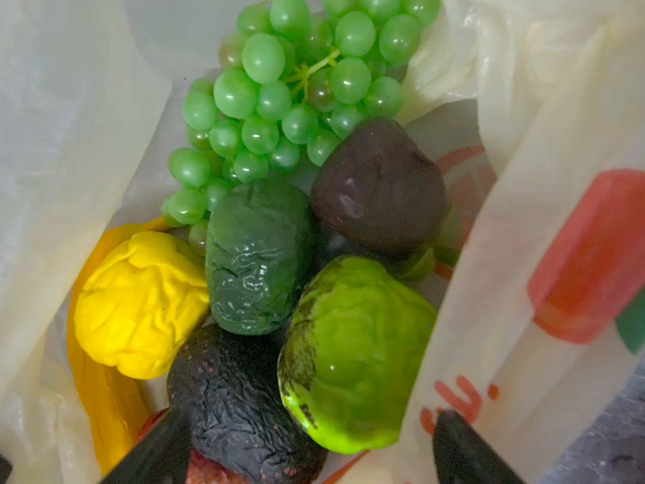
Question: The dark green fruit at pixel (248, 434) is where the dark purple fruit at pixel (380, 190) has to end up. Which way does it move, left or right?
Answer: left

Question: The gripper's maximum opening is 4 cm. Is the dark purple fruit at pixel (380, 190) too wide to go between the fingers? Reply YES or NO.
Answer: YES

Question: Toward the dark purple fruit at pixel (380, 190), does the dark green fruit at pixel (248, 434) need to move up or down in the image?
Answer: up

